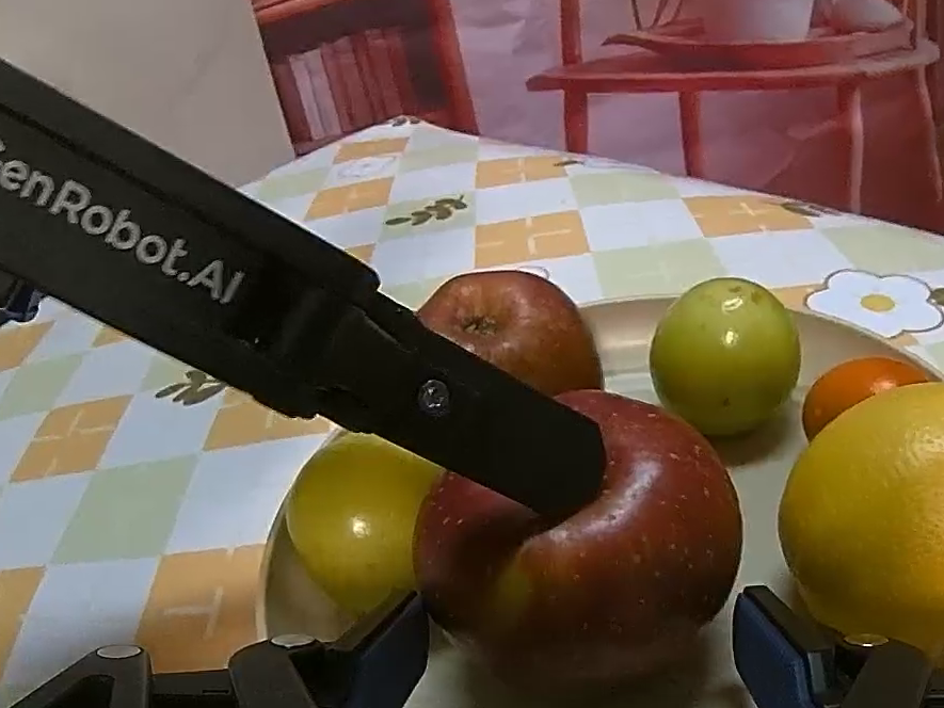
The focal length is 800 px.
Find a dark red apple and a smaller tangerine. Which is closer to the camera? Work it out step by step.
Dark red apple: pixel (608, 596), depth ≈ 12.4 cm
Smaller tangerine: pixel (851, 375), depth ≈ 21.0 cm
Compare the depths: 12.4 < 21.0
Closer to the camera: dark red apple
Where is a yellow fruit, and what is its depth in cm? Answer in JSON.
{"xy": [911, 515], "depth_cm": 14.7}
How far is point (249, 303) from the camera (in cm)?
8.0
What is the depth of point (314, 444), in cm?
27.8
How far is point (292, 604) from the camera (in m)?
0.19
